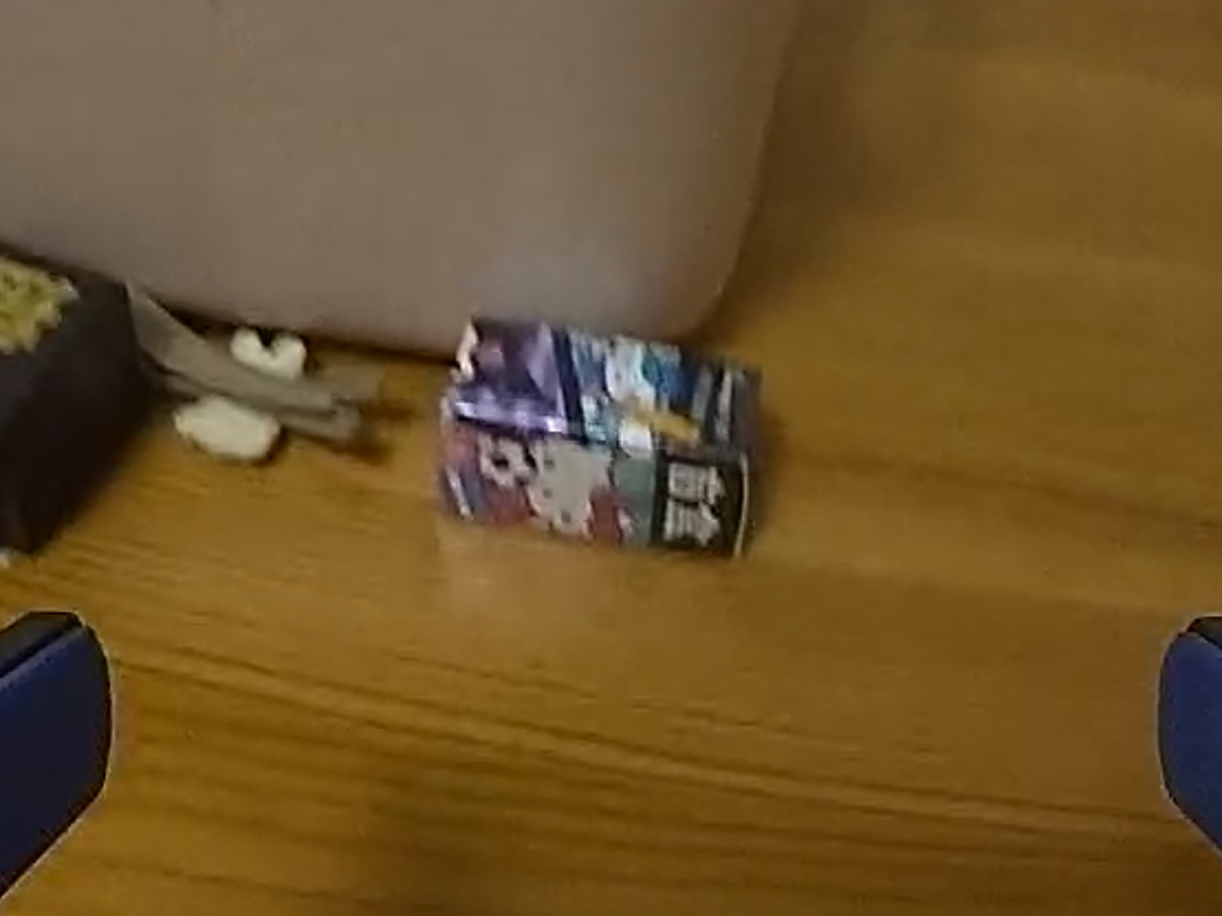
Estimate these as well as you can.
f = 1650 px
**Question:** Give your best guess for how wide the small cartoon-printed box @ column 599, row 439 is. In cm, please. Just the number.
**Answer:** 3.3

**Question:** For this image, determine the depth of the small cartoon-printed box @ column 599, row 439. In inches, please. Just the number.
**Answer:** 10.2

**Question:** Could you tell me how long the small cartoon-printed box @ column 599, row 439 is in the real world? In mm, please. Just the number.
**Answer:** 51

